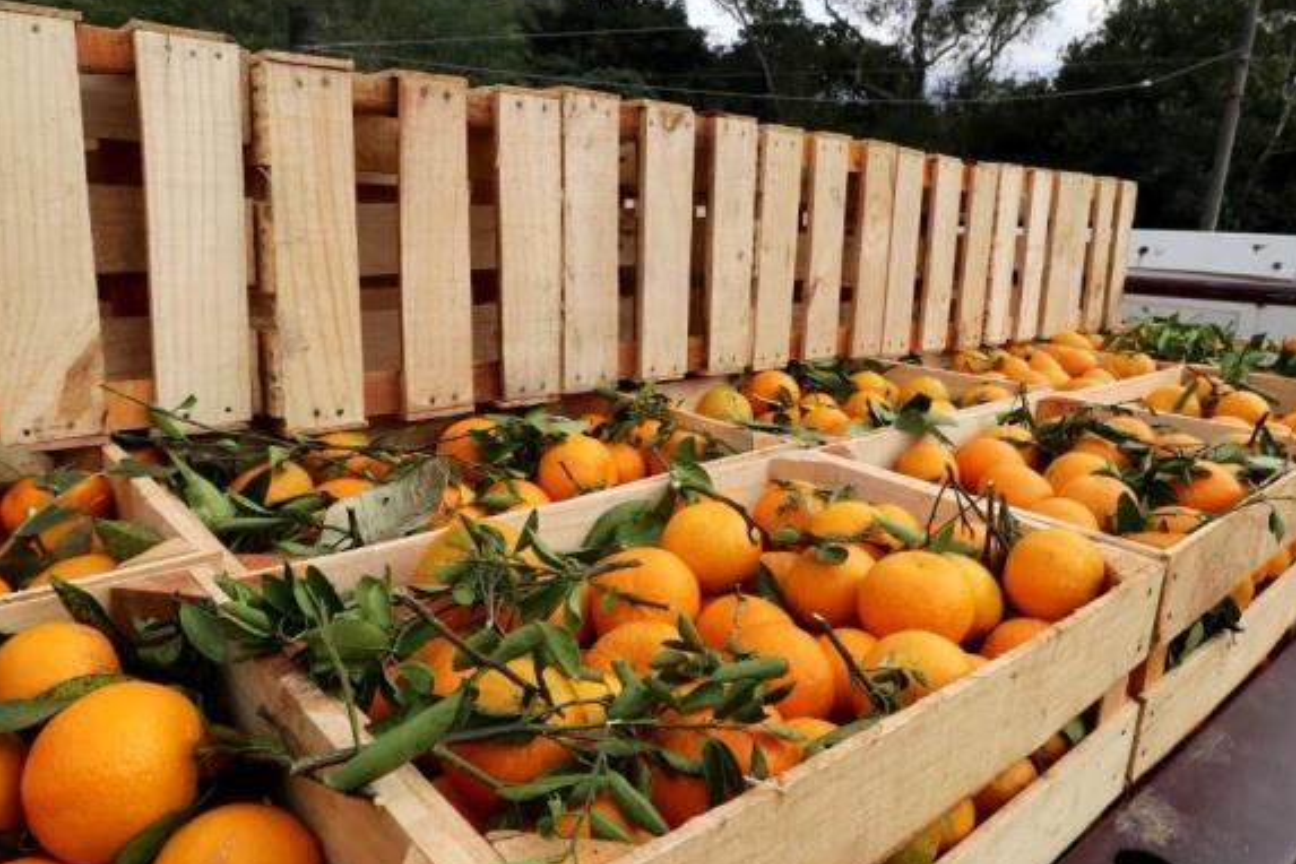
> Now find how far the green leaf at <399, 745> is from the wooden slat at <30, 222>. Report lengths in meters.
approx. 0.61 meters
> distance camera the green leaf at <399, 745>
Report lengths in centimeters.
approx. 50 centimeters
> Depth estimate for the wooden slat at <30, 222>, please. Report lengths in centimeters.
approx. 89 centimeters
